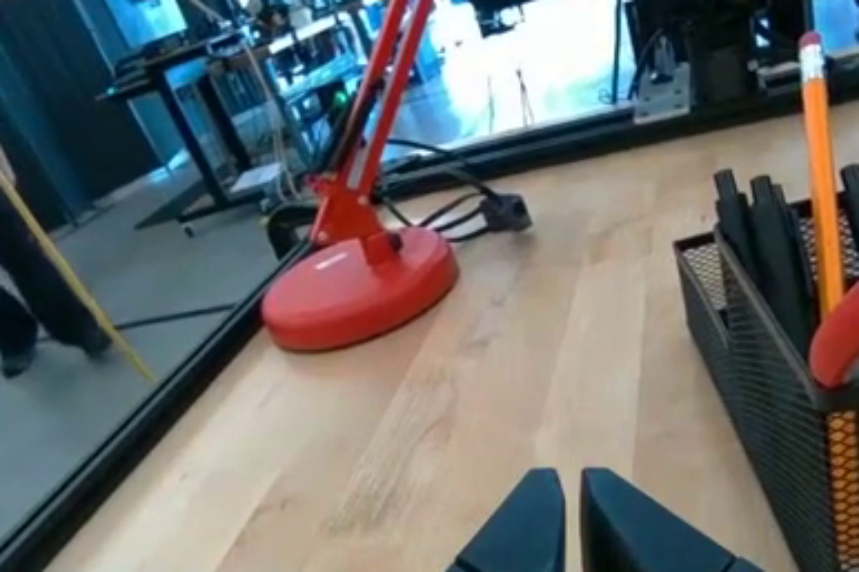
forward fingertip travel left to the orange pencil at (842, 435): 5.6 centimeters.
